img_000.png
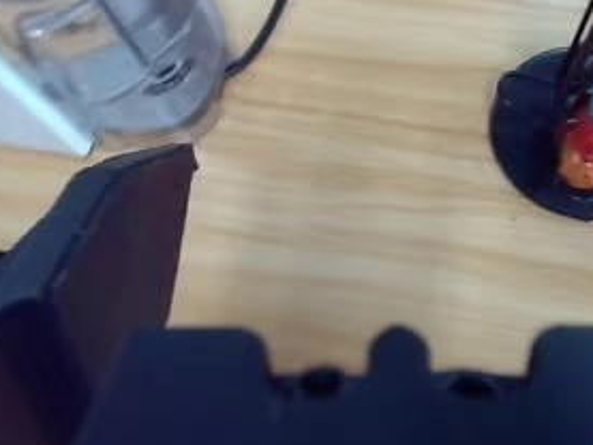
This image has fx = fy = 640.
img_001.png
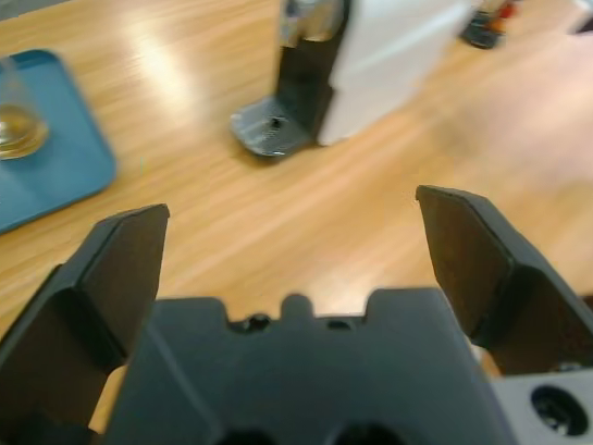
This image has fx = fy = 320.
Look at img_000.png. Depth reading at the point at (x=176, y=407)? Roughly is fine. 6 cm
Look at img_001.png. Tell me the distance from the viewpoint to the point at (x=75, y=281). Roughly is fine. 7 cm
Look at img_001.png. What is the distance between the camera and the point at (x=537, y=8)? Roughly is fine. 72 cm
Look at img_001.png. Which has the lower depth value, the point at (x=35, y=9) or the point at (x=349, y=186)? the point at (x=349, y=186)
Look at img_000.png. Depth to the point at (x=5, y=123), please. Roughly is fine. 36 cm
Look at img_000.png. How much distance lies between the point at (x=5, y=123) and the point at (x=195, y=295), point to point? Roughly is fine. 14 cm
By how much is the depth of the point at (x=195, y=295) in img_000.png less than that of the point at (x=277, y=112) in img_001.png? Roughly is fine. 6 cm
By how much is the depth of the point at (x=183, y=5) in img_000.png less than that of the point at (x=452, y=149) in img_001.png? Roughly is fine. 17 cm
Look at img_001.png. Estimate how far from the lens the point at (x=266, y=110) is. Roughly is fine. 42 cm
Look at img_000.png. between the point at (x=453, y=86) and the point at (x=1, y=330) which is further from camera the point at (x=453, y=86)
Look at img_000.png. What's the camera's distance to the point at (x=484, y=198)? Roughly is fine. 35 cm
